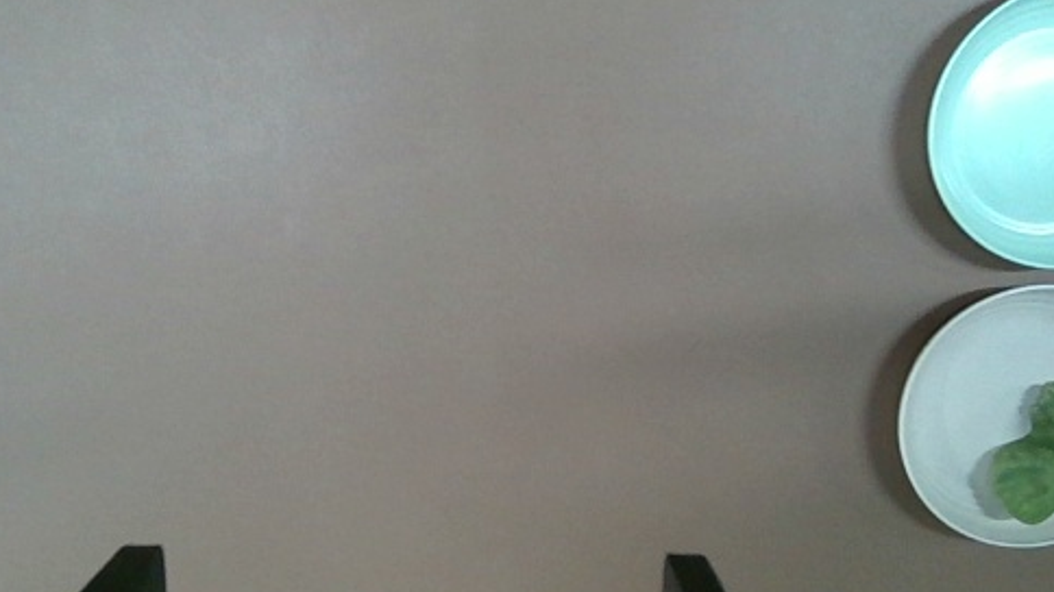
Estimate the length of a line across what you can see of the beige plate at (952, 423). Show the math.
Physical size ~ 19.9 cm
Edge pixels: (1027, 286), (1027, 547)
Size in pixels = 547 - 286 = 261 px
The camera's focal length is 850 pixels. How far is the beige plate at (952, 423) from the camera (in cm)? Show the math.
Depth = focal length * physical size / size in pixels = 850 * 19.9 / 261 = 64.8 cm
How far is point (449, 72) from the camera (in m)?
0.598
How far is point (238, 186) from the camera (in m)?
0.613
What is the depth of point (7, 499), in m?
0.651
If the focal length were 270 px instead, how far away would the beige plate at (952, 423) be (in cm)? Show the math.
Depth = focal length * physical size / size in pixels = 270 * 19.9 / 261 = 20.6 cm
